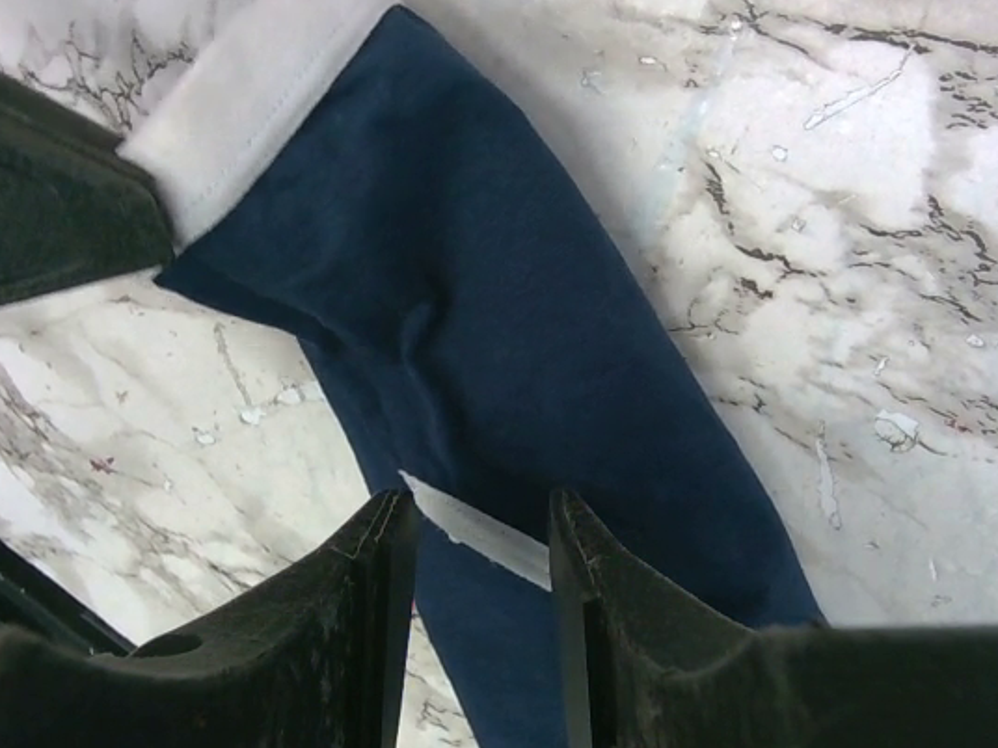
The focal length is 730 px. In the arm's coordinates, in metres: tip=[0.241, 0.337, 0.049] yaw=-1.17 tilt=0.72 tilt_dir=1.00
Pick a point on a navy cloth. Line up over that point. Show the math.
Navy cloth: pixel (490, 350)
Going straight down, the gripper lands at: (512, 482)
Error right in the picture ~ -0.004 m
Error up in the picture ~ 0.029 m
Picture right, in the arm's axes = (cos(yaw), sin(yaw)) = (cos(-1.17), sin(-1.17)) = (0.390, -0.921)
Picture up, in the arm's axes = (-sin(yaw), cos(yaw)) = (0.921, 0.390)
Move = error right * picture right + error up * picture up = -0.004 * (0.390, -0.921) + 0.029 * (0.921, 0.390) = (0.025, 0.015) m
Target = tip + move = (0.241, 0.337) + (0.025, 0.015) = (0.266, 0.352) m
Length of the move = sqrt(0.025**2 + 0.015**2) = 0.029 m
Lined up before moving (within 0.02 m)? 0.029 >= 0.02, so no
